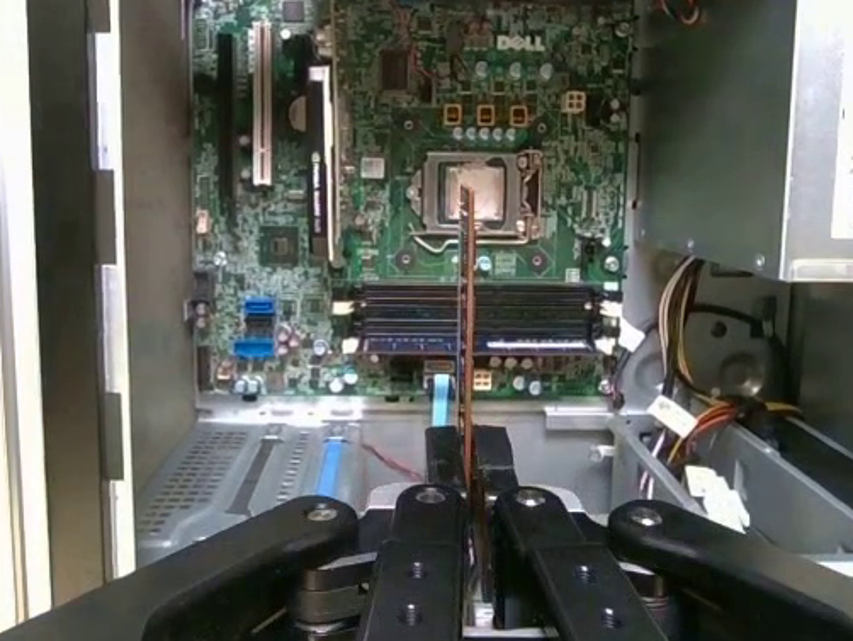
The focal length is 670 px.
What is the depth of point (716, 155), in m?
0.29
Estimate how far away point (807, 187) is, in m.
0.24
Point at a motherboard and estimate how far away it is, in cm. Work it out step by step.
Position in the image: (298, 46)
Edges: (194, 177), (624, 183)
Apparent span = √((624 − 194)² + (183 − 177)²) = 430 px
Real span ≈ 24.2 cm
Distance from the camera = focal length × real span ÷ apparent span = 670 × 24.2 ÷ 430 = 37.7 cm
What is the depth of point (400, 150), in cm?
37.6
